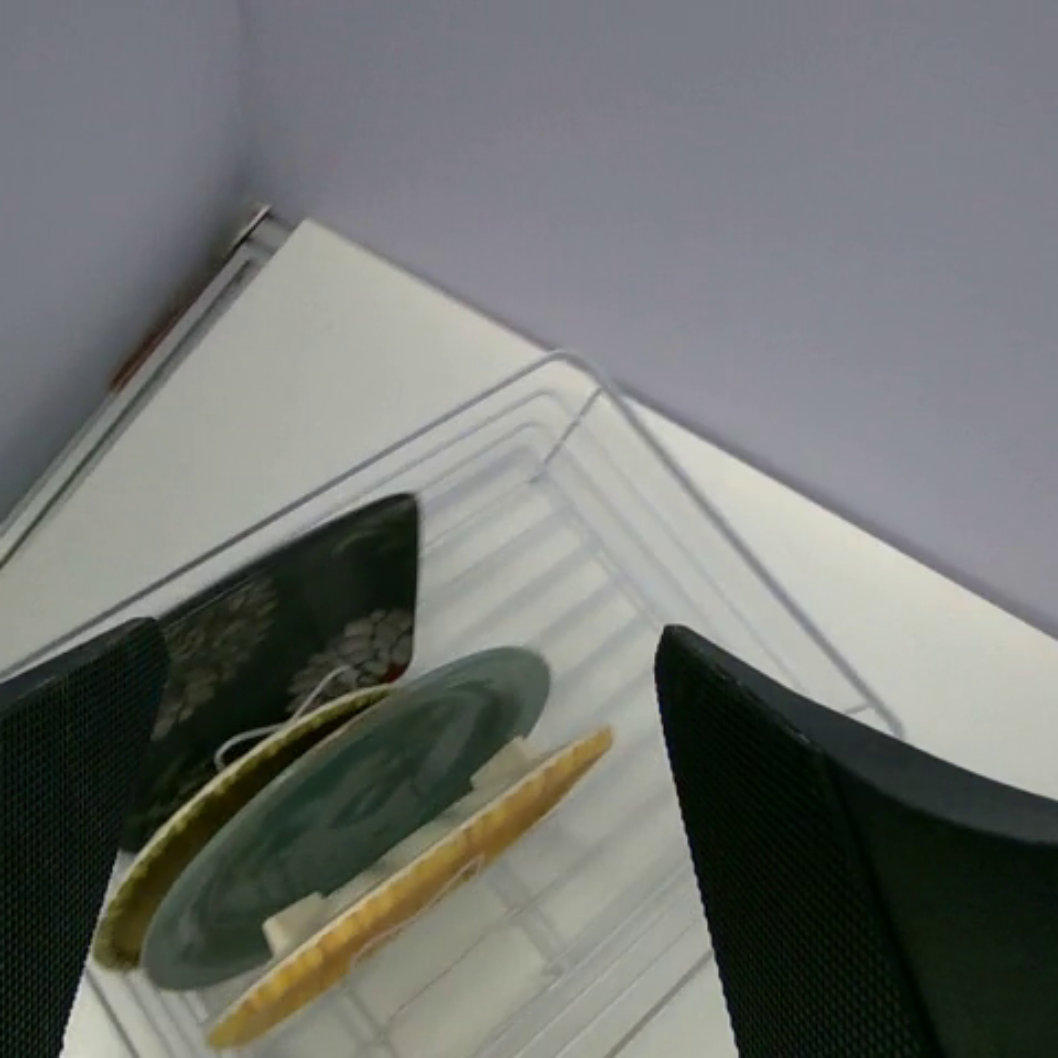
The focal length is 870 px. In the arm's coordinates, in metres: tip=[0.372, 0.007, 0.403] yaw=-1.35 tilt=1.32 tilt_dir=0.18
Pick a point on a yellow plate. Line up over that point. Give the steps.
Yellow plate: at (351, 935)
Going straight down, the gripper lands at: (324, 814)
Error right in the picture: about 0.009 m
Error up in the picture: about -0.047 m
Picture right, in the arm's axes = (cos(yaw), sin(yaw)) = (cos(-1.35), sin(-1.35)) = (0.219, -0.976)
Picture up, in the arm's axes = (-sin(yaw), cos(yaw)) = (0.976, 0.219)
Move = error right * picture right + error up * picture up = 0.009 * (0.219, -0.976) + (-0.047) * (0.976, 0.219) = (-0.044, -0.019) m
Goal = tip + move = (0.372, 0.007) + (-0.044, -0.019) = (0.328, -0.012) m
Distance to move = sqrt((-0.044)^2 + (-0.019)^2) = 0.048 m
Lined up before the move (within 0.02 m)? 0.048 >= 0.02, so no
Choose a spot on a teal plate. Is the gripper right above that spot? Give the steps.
Teal plate: at (382, 776)
Going straight down, the gripper lands at: (324, 814)
Error right in the picture: about 0.026 m
Error up in the picture: about 0.020 m
Picture right, in the arm's axes = (cos(yaw), sin(yaw)) = (cos(-1.35), sin(-1.35)) = (0.219, -0.976)
Picture up, in the arm's axes = (-sin(yaw), cos(yaw)) = (0.976, 0.219)
Move = error right * picture right + error up * picture up = 0.026 * (0.219, -0.976) + 0.020 * (0.976, 0.219) = (0.025, -0.021) m
Goal = tip + move = (0.372, 0.007) + (0.025, -0.021) = (0.397, -0.014) m
Distance to move = sqrt(0.025^2 + (-0.021)^2) = 0.033 m
Lined up (within 0.02 m)? 0.033 >= 0.02, so no
